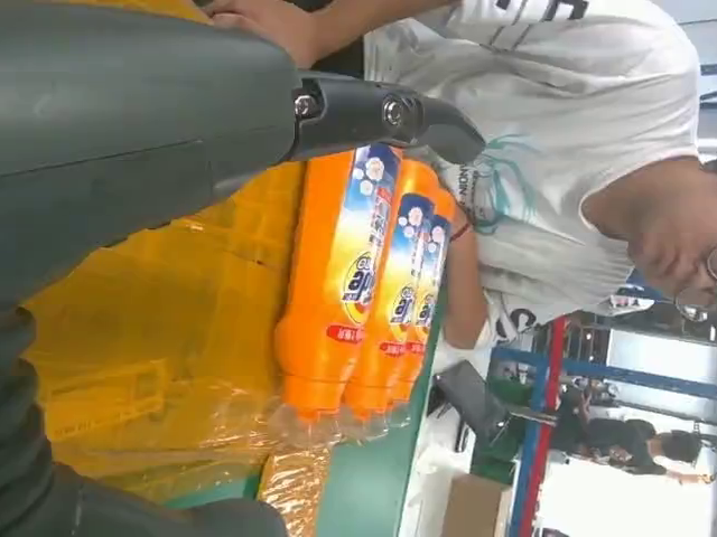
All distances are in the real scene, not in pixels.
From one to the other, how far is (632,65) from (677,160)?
0.12 metres

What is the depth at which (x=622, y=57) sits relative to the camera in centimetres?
54.2

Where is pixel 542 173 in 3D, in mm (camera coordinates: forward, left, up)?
(629, -245, 126)

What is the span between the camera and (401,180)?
452 millimetres

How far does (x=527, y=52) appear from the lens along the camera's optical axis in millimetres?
581

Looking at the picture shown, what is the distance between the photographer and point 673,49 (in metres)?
0.53

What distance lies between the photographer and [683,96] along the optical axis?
1.786 ft

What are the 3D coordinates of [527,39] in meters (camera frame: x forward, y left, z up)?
(0.573, -0.205, 0.278)

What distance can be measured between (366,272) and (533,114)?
1.189 ft

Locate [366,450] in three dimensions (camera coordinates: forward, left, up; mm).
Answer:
(655, -12, -250)

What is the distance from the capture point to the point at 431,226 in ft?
1.66

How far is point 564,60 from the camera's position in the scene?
0.57 m

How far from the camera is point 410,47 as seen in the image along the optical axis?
0.66 metres

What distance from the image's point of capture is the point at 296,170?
1.354 feet
